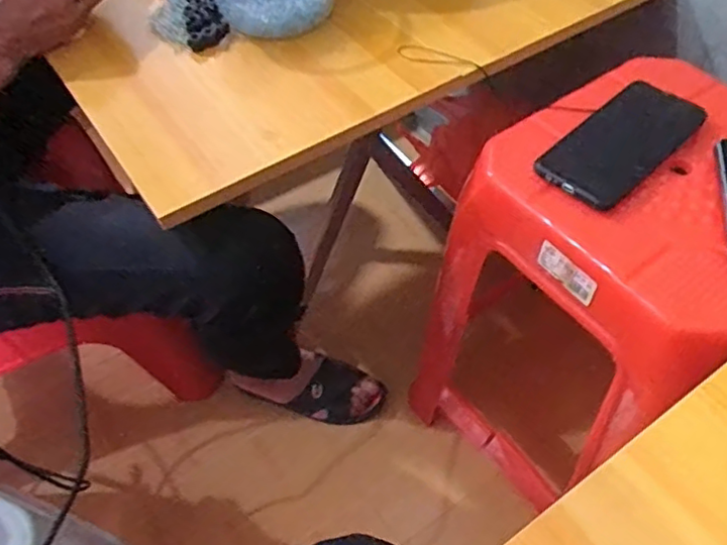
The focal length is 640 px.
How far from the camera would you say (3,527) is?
2.076 ft

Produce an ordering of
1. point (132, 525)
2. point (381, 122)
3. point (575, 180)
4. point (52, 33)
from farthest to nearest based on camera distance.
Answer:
point (132, 525) → point (52, 33) → point (381, 122) → point (575, 180)

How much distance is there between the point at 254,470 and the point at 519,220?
0.57 metres

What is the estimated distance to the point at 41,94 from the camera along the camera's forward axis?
0.74 m

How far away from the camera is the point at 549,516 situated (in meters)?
0.34

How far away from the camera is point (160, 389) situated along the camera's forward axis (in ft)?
3.48

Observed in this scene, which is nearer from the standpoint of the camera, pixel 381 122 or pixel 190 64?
pixel 381 122

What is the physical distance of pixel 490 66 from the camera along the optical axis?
61.3cm

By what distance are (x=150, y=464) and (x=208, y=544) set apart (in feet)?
0.52

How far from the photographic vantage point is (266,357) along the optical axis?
3.291 ft

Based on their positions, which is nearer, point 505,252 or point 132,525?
point 505,252

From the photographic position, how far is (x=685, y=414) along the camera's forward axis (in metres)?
0.37

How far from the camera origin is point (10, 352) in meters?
0.78

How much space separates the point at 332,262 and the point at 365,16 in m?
0.52

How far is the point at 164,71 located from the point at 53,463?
0.61m

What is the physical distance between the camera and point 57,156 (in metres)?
0.84

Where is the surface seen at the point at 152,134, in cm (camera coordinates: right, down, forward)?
(-24.2, -15.8, 77.3)

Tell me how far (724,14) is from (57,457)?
1030 millimetres

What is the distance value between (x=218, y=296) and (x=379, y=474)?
32.6 cm

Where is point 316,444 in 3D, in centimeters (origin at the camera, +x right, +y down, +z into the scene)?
(-6.6, 25.0, 92.4)

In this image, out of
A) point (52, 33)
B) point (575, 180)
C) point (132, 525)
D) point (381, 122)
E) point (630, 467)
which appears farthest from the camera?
point (132, 525)

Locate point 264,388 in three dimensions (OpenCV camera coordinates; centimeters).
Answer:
(-14.8, 17.6, 97.6)

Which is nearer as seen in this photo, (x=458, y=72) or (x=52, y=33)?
(x=458, y=72)
